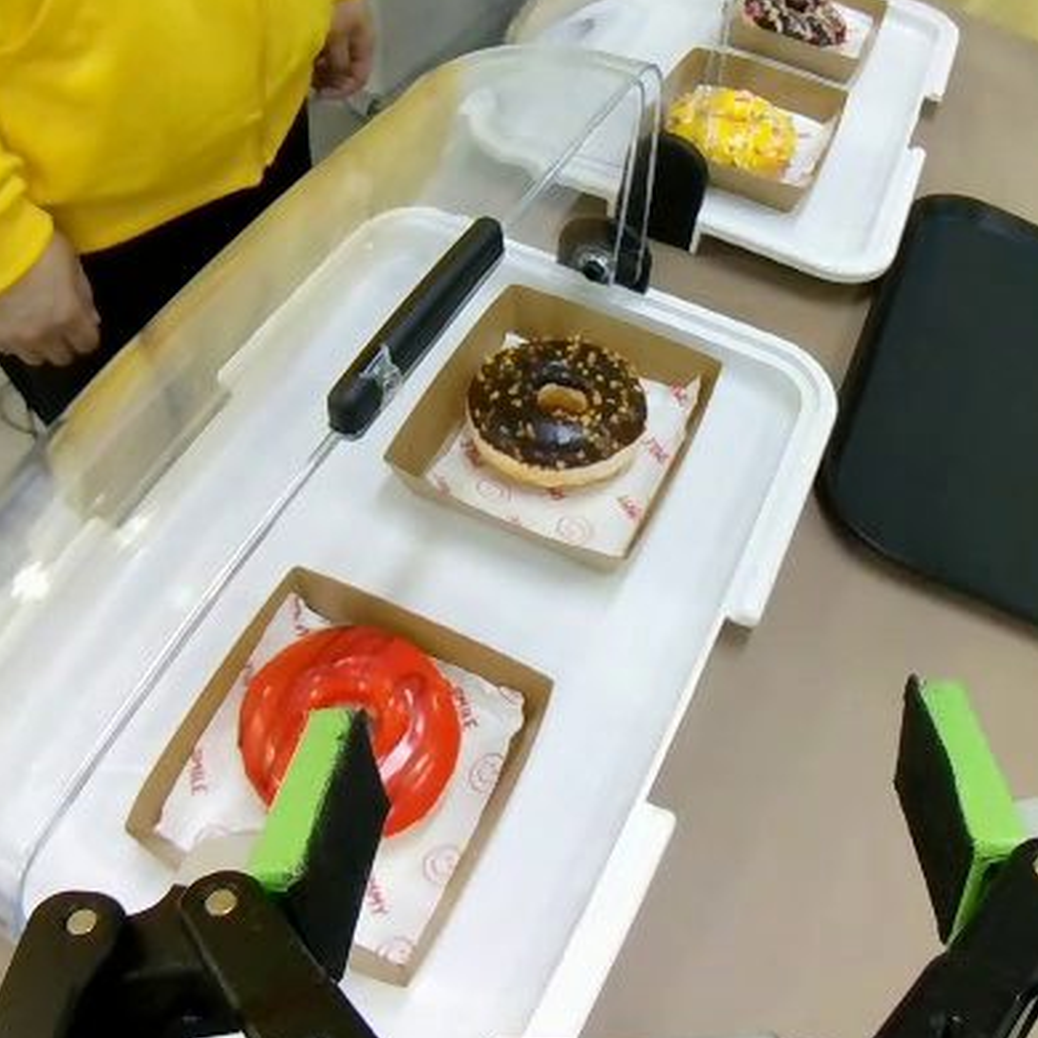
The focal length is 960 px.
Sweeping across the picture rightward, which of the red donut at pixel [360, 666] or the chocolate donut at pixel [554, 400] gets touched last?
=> The chocolate donut
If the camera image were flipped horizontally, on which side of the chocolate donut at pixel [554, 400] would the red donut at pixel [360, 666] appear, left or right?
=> Right
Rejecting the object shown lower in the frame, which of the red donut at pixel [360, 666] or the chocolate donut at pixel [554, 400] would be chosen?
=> The chocolate donut
